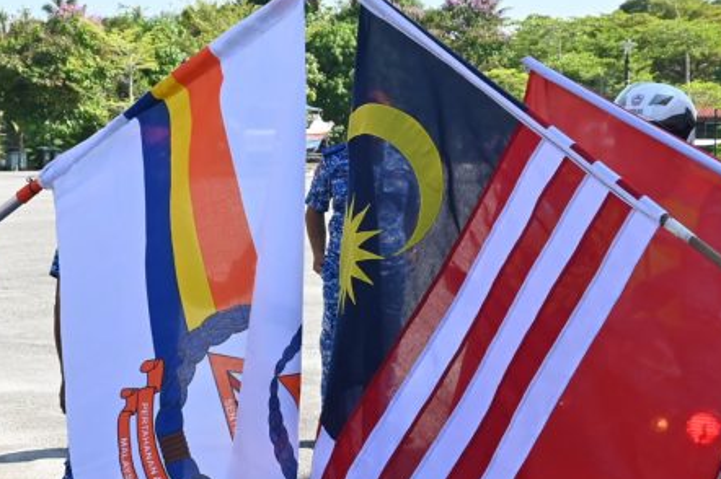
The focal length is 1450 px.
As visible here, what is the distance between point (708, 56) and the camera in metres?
65.0

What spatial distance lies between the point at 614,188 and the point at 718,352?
1.73 ft

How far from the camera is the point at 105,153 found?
4.19 m

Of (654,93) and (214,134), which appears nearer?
(214,134)

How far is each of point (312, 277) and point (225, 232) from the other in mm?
12378

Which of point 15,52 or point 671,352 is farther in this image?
point 15,52

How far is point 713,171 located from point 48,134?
187 feet

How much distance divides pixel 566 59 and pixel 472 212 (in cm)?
5928

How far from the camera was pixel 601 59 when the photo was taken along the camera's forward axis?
63.3 m

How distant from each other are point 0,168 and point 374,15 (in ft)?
197

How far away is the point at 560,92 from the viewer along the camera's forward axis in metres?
4.77

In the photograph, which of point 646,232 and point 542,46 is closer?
point 646,232

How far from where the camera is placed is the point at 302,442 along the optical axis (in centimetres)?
849

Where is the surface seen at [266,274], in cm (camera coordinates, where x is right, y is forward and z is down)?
(-25, 396, 10)

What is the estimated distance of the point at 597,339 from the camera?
3899mm

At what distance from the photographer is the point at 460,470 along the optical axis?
3891 millimetres

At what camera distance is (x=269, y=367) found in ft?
12.8

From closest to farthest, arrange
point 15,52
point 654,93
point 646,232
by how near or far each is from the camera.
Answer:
point 646,232
point 654,93
point 15,52

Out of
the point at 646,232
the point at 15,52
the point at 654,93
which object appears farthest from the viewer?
the point at 15,52

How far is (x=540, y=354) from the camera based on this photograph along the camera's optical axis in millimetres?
3918

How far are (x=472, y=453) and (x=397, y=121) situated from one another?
945mm

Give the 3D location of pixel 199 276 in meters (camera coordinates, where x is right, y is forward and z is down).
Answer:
(-0.45, 4.08, 0.10)

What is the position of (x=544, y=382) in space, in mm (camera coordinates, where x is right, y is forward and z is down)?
(501, 3917, 389)
